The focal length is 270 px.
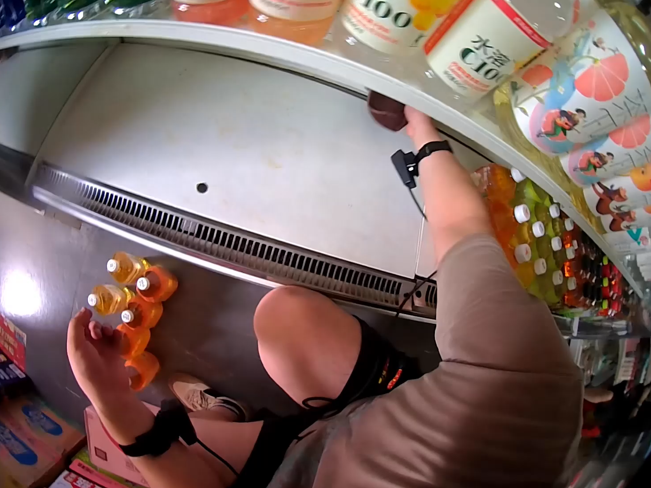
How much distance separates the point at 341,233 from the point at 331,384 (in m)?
0.278

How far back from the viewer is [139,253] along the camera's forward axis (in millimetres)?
740

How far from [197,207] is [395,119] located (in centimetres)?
42.9

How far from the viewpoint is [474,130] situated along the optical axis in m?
0.181

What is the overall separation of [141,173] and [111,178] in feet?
0.300

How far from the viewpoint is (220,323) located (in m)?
0.770

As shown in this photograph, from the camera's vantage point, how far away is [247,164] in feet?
1.615

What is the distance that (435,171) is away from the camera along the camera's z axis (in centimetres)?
40.4

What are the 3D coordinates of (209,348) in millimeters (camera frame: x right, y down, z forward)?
(-354, 333, 755)

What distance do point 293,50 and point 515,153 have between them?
20.6 cm

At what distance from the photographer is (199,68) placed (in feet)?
1.612

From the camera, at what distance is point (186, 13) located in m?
0.129

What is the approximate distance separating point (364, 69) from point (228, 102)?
1.505ft

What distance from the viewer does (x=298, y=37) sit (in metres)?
0.152

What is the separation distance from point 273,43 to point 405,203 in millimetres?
491

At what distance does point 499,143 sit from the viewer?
187 mm

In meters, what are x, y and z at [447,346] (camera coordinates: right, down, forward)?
(0.123, 0.103, 0.240)

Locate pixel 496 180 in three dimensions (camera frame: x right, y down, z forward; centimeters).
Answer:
(35.4, -12.2, 46.9)
